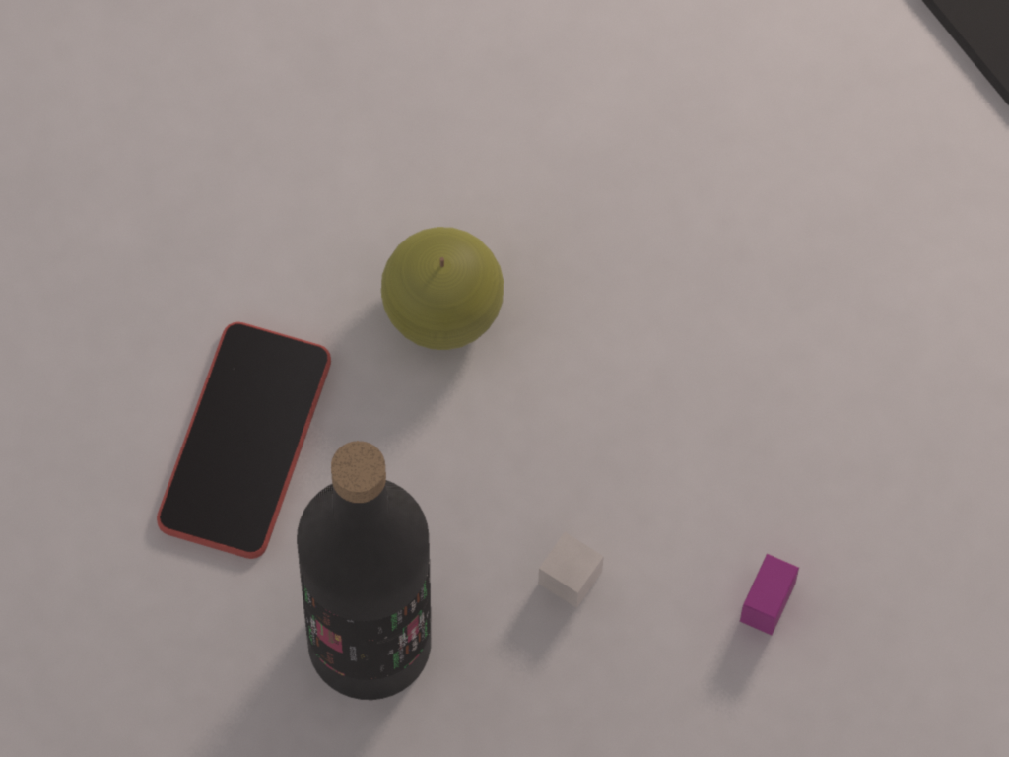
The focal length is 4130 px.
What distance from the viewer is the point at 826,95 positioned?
105.60 inches

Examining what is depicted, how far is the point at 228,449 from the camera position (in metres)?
2.577

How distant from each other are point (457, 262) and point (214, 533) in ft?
0.739

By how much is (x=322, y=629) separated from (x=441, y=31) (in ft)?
1.525

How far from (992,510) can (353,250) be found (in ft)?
1.434

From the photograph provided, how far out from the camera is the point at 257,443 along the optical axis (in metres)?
2.578

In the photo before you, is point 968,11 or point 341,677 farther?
point 968,11

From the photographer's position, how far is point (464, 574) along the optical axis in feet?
8.386

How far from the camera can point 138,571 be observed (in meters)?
2.555

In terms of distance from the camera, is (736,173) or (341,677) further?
(736,173)

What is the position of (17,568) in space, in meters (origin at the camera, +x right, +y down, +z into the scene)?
(-0.301, 0.117, 2.555)

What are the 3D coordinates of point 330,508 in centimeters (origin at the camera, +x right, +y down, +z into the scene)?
(-9.8, 7.3, 232.2)

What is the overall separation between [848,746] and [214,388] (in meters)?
0.454

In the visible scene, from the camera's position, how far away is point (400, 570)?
2.346 meters

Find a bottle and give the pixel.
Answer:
(365,579)

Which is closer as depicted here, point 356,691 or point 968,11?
point 356,691

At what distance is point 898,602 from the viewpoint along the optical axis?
255.2 cm

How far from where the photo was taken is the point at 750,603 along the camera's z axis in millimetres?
2516
